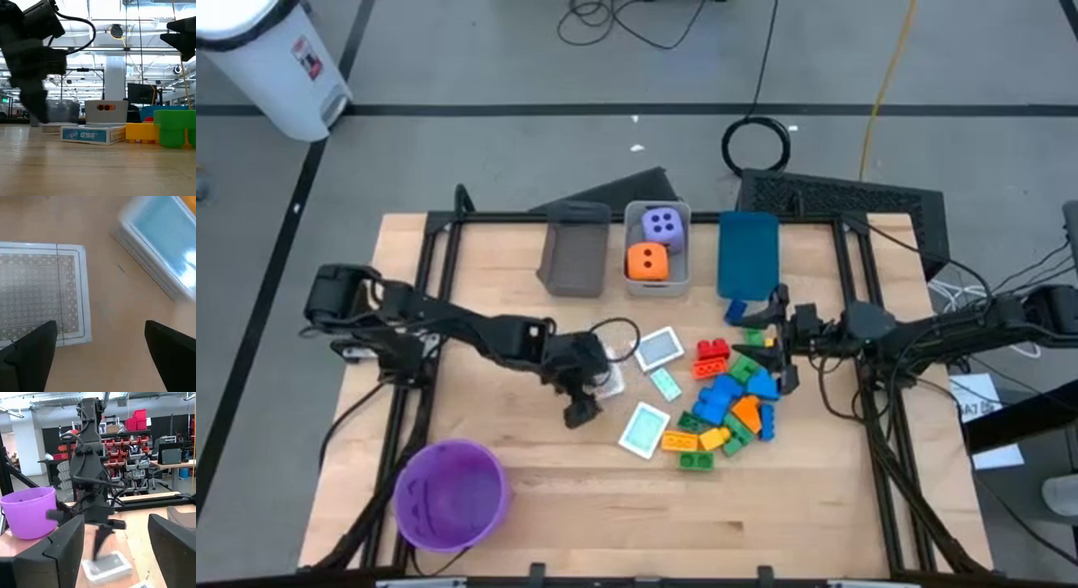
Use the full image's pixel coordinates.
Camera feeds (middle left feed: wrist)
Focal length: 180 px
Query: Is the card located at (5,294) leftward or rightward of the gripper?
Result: left
